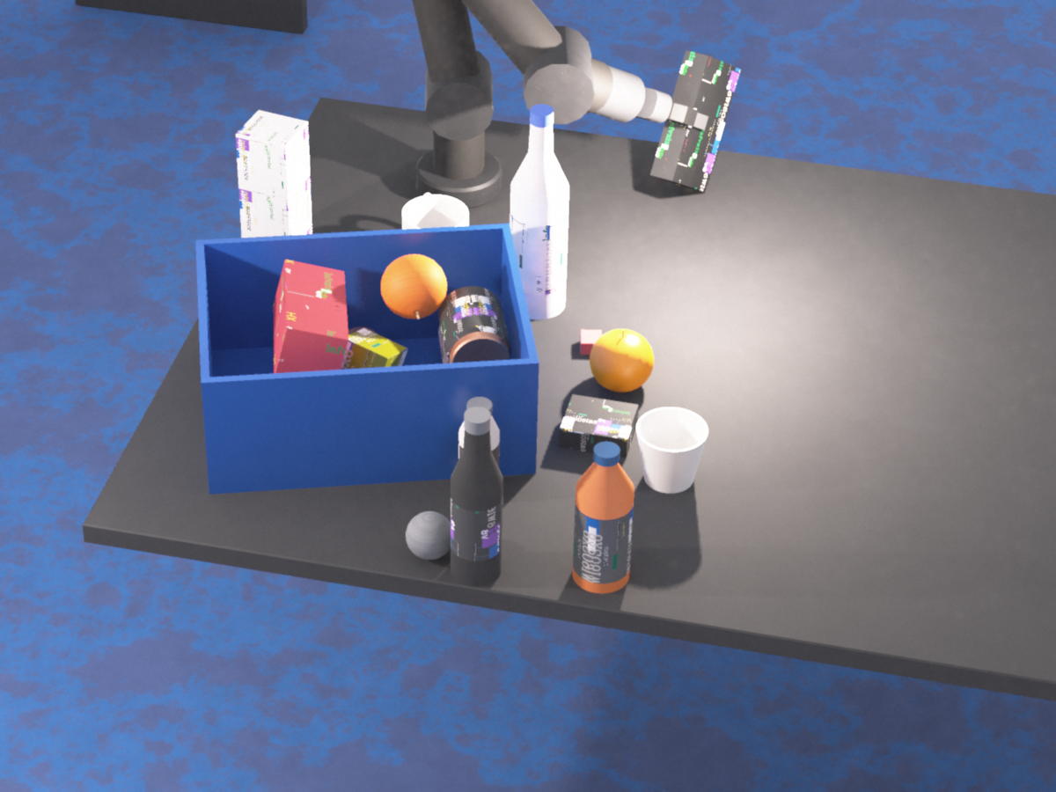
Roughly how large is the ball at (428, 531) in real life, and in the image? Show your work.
Physical size ≈ 5.5 cm
Endpoints: (428, 511), (428, 559)
Size in the image = 559 - 511 = 48 px
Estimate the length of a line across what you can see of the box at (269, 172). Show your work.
Physical size ≈ 9.4 cm
Endpoints: (238, 174), (309, 170)
Size in the image = √((309 - 238)² + (174 - 170)²) = 71 px
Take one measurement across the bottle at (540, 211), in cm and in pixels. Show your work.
Physical size ≈ 7.4 cm
Endpoints: (510, 211), (568, 211)
Size in the image = 568 - 510 = 58 px
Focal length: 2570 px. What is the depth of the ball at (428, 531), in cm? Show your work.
Depth = focal length × physical size / size in the image = 2570 × 5.5 / 48 = 294.5 cm
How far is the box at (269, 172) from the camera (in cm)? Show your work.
Depth = focal length × physical size / size in the image = 2570 × 9.4 / 71 = 340.3 cm
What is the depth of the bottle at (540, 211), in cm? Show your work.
Depth = focal length × physical size / size in the image = 2570 × 7.4 / 58 = 327.9 cm
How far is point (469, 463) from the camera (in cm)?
290.2
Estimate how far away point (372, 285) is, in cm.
331.6
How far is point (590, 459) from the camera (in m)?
3.19
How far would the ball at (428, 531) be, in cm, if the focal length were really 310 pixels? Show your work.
Depth = focal length × physical size / size in the image = 310 × 5.5 / 48 = 35.5 cm
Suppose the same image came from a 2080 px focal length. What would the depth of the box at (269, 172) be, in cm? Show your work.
Depth = focal length × physical size / size in the image = 2080 × 9.4 / 71 = 275.4 cm
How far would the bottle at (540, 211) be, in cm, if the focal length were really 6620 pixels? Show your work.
Depth = focal length × physical size / size in the image = 6620 × 7.4 / 58 = 844.6 cm
